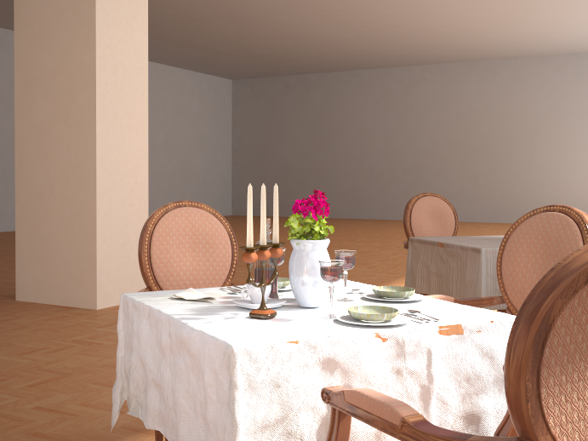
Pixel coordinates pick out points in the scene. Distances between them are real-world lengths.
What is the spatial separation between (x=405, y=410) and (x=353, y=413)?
0.14m

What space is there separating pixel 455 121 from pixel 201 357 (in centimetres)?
1834

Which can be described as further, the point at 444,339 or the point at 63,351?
the point at 63,351

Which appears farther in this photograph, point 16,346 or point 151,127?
point 151,127

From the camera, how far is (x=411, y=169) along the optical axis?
1982 cm

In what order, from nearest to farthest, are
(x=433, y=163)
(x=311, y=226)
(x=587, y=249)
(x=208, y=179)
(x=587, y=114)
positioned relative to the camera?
(x=587, y=249), (x=311, y=226), (x=587, y=114), (x=433, y=163), (x=208, y=179)

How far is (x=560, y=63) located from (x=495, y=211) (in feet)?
12.4

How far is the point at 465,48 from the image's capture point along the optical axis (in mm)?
17247

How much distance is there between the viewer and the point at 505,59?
18647mm

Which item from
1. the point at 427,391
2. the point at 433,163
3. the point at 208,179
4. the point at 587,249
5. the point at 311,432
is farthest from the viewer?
the point at 208,179

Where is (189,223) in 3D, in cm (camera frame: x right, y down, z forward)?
(-39, 1, 278)

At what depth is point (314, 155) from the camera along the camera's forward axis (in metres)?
21.0

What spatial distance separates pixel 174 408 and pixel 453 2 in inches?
476

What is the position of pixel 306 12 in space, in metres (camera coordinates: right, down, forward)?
(0.22, -3.69, 13.33)

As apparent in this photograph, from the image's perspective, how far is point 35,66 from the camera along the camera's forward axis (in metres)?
6.01

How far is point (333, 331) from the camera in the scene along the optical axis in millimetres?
1656

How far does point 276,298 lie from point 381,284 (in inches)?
217

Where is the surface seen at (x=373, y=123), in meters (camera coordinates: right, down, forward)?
(2.12, -2.60, 20.22)

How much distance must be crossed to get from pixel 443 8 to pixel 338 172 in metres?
8.06

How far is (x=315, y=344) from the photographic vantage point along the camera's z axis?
1593 mm

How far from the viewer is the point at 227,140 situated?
866 inches

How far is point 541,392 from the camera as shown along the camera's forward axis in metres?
1.16
